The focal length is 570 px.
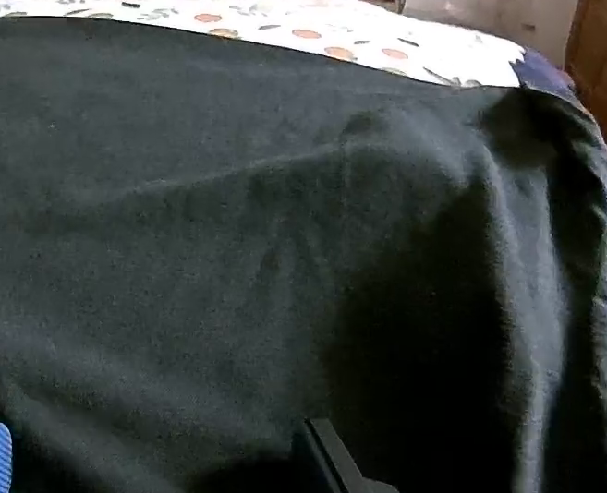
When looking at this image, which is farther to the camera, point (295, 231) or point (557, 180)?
point (557, 180)

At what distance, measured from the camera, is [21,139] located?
0.700 feet

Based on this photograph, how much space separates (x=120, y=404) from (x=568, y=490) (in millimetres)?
110

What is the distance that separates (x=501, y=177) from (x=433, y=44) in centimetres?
111.5

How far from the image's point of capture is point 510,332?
140mm

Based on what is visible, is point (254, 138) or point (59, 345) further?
point (254, 138)

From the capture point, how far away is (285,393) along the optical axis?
14.2 cm

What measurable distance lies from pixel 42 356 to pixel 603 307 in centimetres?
16.1

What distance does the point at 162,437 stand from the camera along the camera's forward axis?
12.4 centimetres

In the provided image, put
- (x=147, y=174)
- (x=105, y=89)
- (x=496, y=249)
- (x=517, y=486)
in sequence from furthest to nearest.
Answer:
(x=105, y=89) → (x=147, y=174) → (x=496, y=249) → (x=517, y=486)

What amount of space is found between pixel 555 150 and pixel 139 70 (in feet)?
0.644

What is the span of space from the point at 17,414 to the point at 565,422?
0.443ft

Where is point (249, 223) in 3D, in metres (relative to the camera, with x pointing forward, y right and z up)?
(0.184, -0.017, 0.007)

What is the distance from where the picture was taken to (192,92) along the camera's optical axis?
10.05 inches

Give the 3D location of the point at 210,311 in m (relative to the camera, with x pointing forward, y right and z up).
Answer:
(0.159, -0.026, -0.018)

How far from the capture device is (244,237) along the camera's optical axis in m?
0.180

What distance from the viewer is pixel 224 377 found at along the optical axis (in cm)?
14.2

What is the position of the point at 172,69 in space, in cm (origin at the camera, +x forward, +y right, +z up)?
(27.0, -6.1, 8.7)

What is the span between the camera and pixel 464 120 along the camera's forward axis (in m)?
0.259

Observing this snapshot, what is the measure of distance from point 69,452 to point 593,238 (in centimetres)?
18.1

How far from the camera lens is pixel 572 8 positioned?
6.056 feet

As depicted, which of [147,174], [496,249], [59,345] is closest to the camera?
[59,345]

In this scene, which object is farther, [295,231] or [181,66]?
[181,66]
